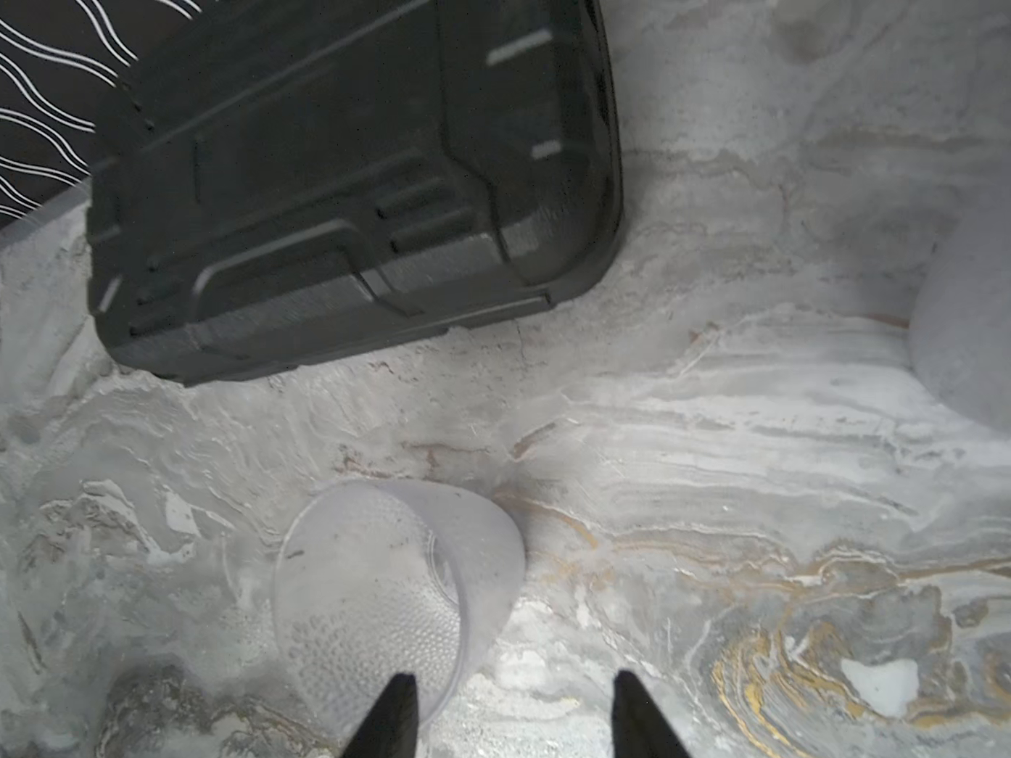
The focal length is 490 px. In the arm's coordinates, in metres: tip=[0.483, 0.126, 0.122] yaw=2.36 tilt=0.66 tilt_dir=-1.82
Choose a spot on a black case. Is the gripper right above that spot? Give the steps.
Black case: at (356, 167)
Going straight down, the gripper lands at: (618, 588)
Error right in the picture ≈ -0.077 m
Error up in the picture ≈ 0.140 m
Picture right, in the arm's axes = (cos(yaw), sin(yaw)) = (cos(2.36), sin(2.36)) = (-0.710, 0.704)
Picture up, in the arm's axes = (-sin(yaw), cos(yaw)) = (-0.704, -0.710)
Move = error right × picture right + error up × picture up = -0.077 × (-0.710, 0.704) + 0.140 × (-0.704, -0.710) = (-0.044, -0.154) m
Target = tip + move = (0.483, 0.126) + (-0.044, -0.154) = (0.439, -0.028) m
Distance to move = √((-0.044)² + (-0.154)²) = 0.160 m
Lined up (within 0.02 m)? 0.160 ≥ 0.02, so no
